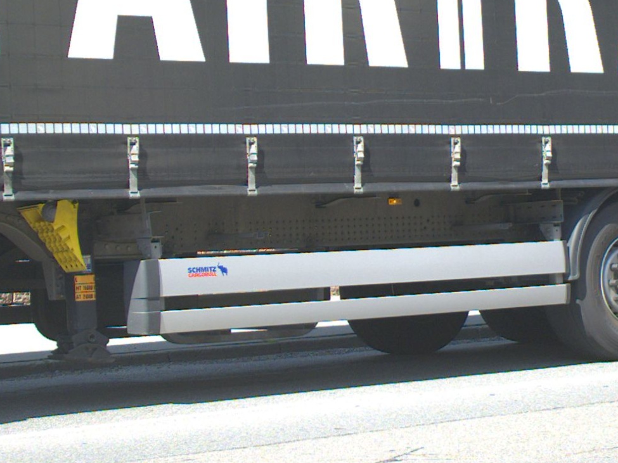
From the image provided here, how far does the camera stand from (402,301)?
15572 millimetres

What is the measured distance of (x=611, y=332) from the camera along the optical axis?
45.9ft

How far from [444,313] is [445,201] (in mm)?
1023

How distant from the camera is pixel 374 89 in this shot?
12.9 meters

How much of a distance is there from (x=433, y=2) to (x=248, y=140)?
1.70 metres

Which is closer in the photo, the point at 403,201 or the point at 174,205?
the point at 174,205

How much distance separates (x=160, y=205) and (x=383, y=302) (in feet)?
12.2

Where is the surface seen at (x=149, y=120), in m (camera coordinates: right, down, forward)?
(-0.87, -0.60, 11.83)

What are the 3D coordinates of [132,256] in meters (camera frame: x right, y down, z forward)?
(-1.00, 0.14, 12.27)

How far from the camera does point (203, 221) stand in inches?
494

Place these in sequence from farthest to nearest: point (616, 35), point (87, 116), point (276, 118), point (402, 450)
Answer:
point (616, 35) > point (276, 118) > point (87, 116) > point (402, 450)

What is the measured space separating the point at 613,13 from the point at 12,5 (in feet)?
14.7

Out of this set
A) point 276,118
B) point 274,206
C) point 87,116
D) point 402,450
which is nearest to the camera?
point 402,450

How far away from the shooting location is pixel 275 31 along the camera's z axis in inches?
480

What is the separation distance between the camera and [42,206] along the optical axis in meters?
11.4

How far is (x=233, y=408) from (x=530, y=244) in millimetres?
3020

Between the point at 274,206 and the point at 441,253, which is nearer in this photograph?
the point at 274,206

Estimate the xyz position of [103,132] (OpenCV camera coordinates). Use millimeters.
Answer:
(-1080, -520, 11402)

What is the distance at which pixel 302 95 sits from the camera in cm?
1270

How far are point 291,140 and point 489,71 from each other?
166 centimetres

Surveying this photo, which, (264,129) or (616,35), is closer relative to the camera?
(264,129)

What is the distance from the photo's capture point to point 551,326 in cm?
1650

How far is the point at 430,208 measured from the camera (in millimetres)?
13636
